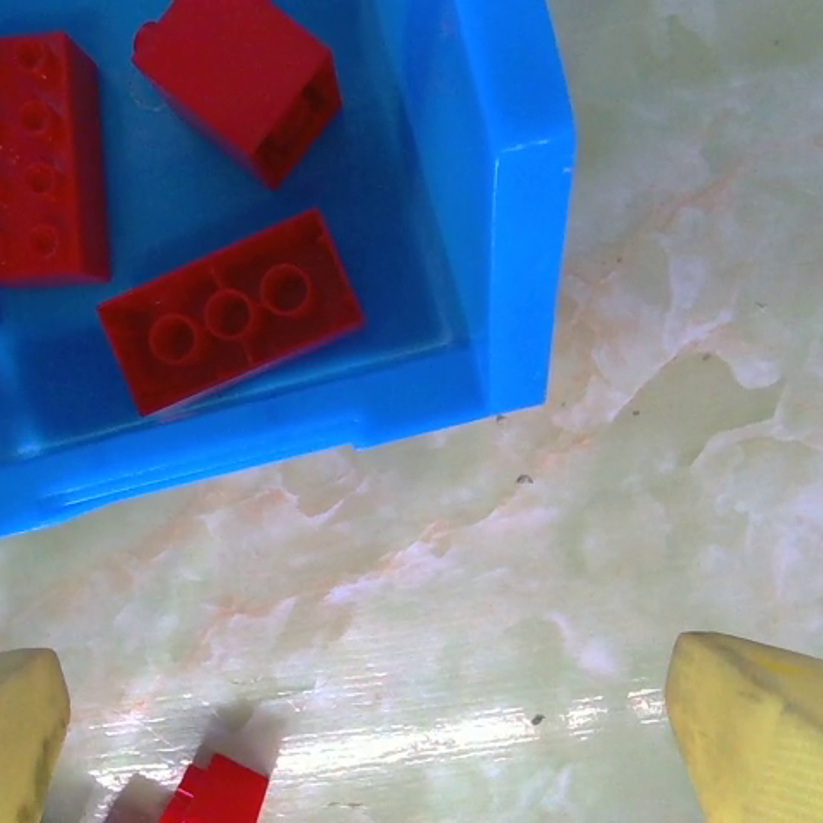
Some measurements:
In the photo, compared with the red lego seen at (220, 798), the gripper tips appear higher.
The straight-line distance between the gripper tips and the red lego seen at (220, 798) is 12.6 centimetres.
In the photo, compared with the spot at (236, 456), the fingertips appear lower.
